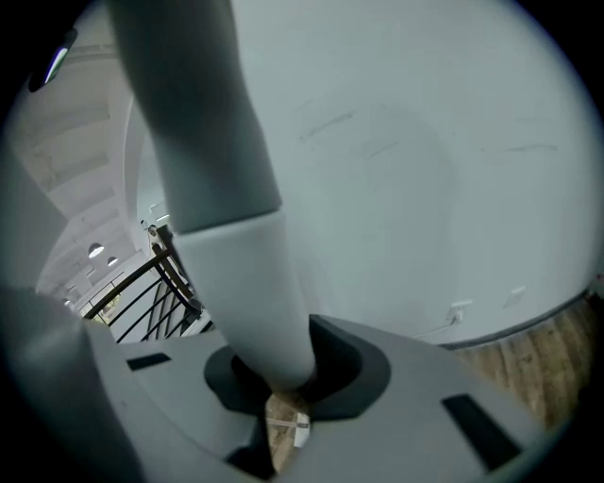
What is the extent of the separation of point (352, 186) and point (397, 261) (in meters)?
0.254

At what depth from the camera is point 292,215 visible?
430 mm

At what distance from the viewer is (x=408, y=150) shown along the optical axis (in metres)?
0.237

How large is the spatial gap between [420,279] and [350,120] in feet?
1.589

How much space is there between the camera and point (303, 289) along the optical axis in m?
0.578

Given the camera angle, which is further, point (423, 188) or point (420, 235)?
point (420, 235)

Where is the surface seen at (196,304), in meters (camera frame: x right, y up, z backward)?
(-1.846, -1.094, -2.044)

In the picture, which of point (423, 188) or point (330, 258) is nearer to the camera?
point (423, 188)

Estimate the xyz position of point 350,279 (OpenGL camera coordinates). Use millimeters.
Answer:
(166, -130, -465)

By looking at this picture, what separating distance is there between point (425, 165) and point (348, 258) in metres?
0.323

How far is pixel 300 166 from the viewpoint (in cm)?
34.8

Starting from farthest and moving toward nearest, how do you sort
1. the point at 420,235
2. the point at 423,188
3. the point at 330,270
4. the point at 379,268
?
the point at 330,270 > the point at 379,268 > the point at 420,235 > the point at 423,188

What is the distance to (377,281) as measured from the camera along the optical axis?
42.9 centimetres

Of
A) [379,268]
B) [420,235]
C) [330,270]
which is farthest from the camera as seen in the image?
[330,270]

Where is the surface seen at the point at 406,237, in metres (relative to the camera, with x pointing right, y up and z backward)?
(0.276, 0.012, -0.329)

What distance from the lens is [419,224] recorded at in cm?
30.0

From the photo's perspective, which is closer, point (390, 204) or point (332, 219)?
point (390, 204)

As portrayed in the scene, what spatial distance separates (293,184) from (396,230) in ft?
0.997

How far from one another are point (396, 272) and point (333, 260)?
0.203m

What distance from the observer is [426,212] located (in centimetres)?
28.1

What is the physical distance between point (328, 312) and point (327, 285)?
0.575ft

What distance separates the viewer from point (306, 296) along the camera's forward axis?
1.962ft

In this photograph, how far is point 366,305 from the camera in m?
0.495
